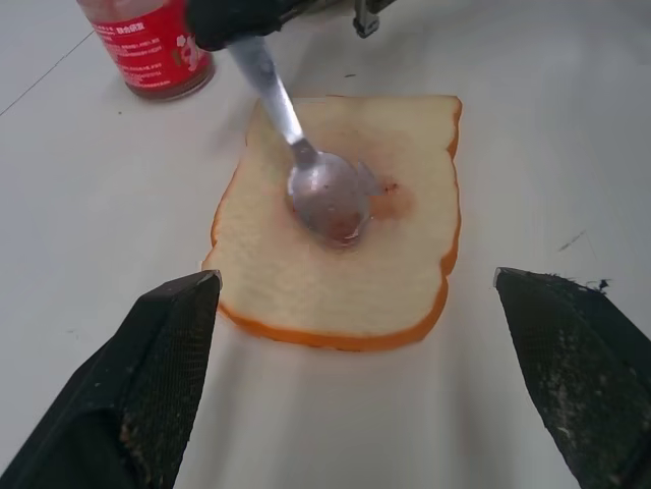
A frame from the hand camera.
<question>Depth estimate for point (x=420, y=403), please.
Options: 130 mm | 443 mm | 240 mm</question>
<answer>130 mm</answer>
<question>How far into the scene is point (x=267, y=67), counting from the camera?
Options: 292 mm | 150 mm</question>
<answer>150 mm</answer>
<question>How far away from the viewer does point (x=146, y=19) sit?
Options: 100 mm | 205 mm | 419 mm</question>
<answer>205 mm</answer>
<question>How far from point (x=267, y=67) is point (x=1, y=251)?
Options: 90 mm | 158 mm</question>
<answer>158 mm</answer>
